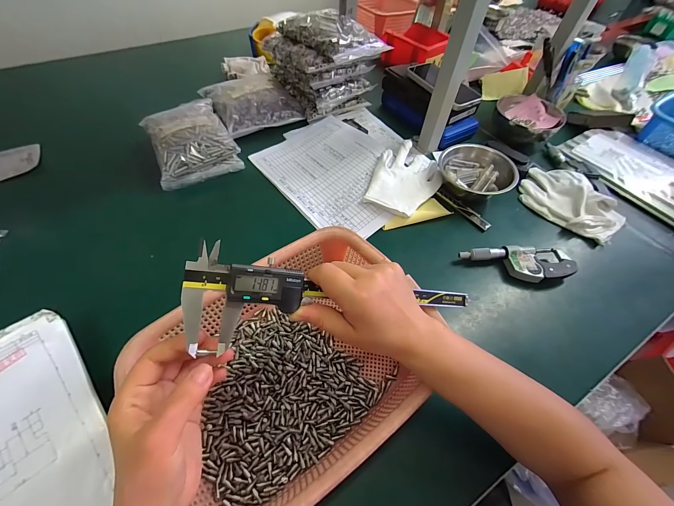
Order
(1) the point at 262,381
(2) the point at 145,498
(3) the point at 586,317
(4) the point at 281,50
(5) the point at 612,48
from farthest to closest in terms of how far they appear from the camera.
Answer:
(5) the point at 612,48
(4) the point at 281,50
(3) the point at 586,317
(1) the point at 262,381
(2) the point at 145,498

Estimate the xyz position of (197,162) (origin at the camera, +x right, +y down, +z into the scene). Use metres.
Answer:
(-0.249, -0.162, 0.517)

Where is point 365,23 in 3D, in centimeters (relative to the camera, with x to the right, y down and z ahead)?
(9.8, -78.4, 98.4)

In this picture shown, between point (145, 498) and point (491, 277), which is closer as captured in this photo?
point (145, 498)

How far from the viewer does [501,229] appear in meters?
0.477

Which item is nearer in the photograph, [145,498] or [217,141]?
[145,498]

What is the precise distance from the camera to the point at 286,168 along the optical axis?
1.852 ft

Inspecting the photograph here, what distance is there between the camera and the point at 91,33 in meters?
1.553

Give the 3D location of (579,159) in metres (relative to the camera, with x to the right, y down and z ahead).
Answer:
(0.486, -0.186, 0.577)

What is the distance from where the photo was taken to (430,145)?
57.9 cm

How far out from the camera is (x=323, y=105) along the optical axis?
627mm

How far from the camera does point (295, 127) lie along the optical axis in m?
0.639

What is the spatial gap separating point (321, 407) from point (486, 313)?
25.2cm

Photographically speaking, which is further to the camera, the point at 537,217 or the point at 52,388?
the point at 537,217

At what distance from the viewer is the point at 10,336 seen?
0.312 meters

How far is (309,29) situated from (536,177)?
1.773ft

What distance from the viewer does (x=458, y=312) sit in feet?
1.293

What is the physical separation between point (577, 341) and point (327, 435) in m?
0.349

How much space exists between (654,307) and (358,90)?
2.107 feet

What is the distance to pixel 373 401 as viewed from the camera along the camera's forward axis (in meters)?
0.317

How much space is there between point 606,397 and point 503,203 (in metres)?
0.561

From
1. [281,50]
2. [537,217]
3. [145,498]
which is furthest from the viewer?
[281,50]

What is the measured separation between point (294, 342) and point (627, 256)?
0.535 meters
